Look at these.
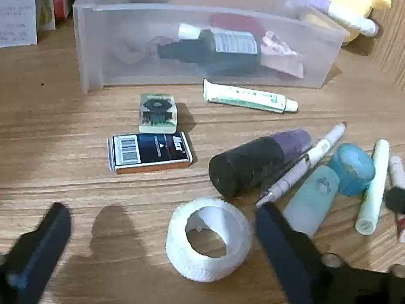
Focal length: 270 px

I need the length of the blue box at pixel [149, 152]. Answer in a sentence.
From one end to the other, the blue box at pixel [149, 152] is roughly 5.3 cm.
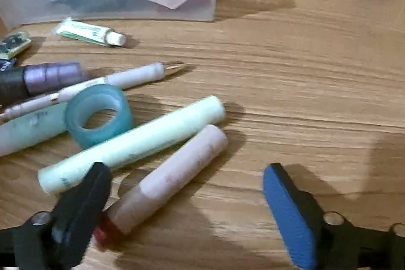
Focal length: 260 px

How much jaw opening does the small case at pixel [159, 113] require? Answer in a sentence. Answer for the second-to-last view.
The width of the small case at pixel [159, 113] is 2.6 cm.
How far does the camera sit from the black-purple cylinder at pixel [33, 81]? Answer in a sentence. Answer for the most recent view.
The distance from the camera to the black-purple cylinder at pixel [33, 81] comes out to 15.9 cm.
